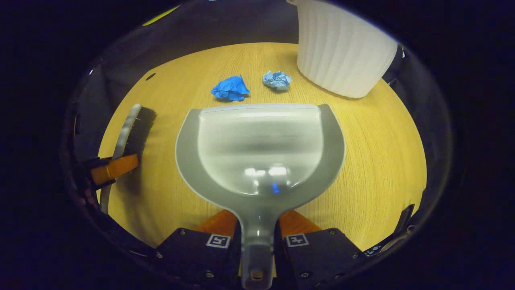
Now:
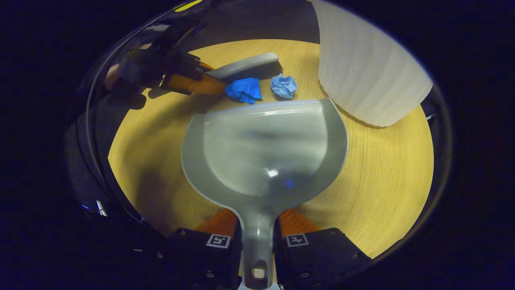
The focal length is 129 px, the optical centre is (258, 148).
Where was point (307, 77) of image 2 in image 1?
[289, 70]
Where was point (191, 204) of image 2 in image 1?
hidden
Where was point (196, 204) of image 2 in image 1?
hidden
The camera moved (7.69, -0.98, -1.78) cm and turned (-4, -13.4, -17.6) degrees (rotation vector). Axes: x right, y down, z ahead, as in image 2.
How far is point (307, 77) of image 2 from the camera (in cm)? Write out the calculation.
In image 1: (289, 70)
Lens distortion: too large to triangulate
Estimated depth ≈ 20.7 cm
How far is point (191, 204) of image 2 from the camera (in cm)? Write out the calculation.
In image 1: hidden, so can't triangulate
Estimated depth ≈ 16.6 cm
